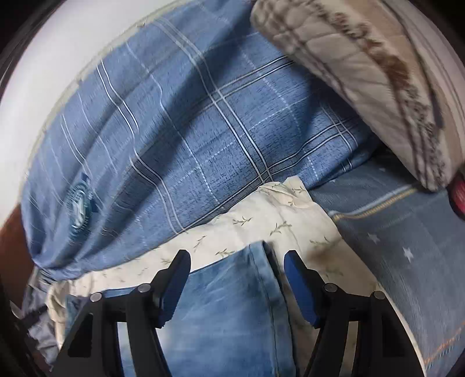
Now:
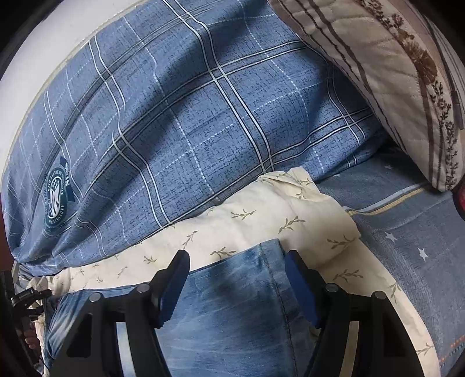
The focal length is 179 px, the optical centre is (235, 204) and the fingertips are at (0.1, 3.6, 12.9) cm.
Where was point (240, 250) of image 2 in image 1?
[237, 250]
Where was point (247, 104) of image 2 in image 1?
[244, 123]
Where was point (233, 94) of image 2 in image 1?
[231, 115]
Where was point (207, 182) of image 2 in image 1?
[213, 194]
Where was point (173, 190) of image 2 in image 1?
[184, 201]
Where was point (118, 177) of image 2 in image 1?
[137, 191]
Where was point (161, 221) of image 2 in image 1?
[176, 228]
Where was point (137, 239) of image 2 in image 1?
[155, 244]
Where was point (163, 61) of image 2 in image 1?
[167, 89]
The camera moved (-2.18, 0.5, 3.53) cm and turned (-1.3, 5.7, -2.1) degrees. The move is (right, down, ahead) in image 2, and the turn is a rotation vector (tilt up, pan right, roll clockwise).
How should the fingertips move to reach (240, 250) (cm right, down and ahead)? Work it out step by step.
In image 1: (237, 250)
Lens distortion: small
With the camera's turn undone = (237, 250) rotated by (1.3, -5.7, 2.1) degrees = (218, 246)
Disparity in x = 218 - 240 = -22 px
Pixels from centre = 218 - 235 = -17 px
Depth = (focal length * move right - pixels from centre * move ahead) / disparity = (179 * (-2.18) - (-17) * 3.53) / (-22) = (-390.22 - (-60.01)) / (-22) = -330.21 / (-22) = 15.0 cm
Right of the camera = (x - centre x) * depth / focal length = (240 - 235) * 15.0 / 179 = 0.4 cm
Down from the camera = (y - centre y) * depth / focal length = (250 - 204) * 15.0 / 179 = 3.9 cm
From the fingertips = (right, down, depth) - fingertips = (0.4, 3.9, 15.0) - (0.1, 3.6, 12.9) = (0.3, 0.3, 2.1) cm
Between the fingers? no
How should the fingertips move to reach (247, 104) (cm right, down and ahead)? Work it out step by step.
In image 1: (244, 123)
Lens distortion: significant, but it mostly cancels in the depth
With the camera's turn undone = (244, 123) rotated by (1.3, -5.7, 2.1) degrees = (229, 118)
Disparity in x = 229 - 247 = -18 px
Pixels from centre = 229 - 235 = -6 px
Depth = (focal length * move right - pixels from centre * move ahead) / disparity = (179 * (-2.18) - (-6) * 3.53) / (-18) = (-390.22 - (-21.18)) / (-18) = -369.04 / (-18) = 20.5 cm
Right of the camera ~ 1.5 cm
Down from the camera ~ -13.0 cm
From the fingertips = (right, down, depth) - fingertips = (1.5, -13.0, 20.5) - (0.1, 3.6, 12.9) = (1.4, -16.6, 7.6) cm
Between the fingers? no
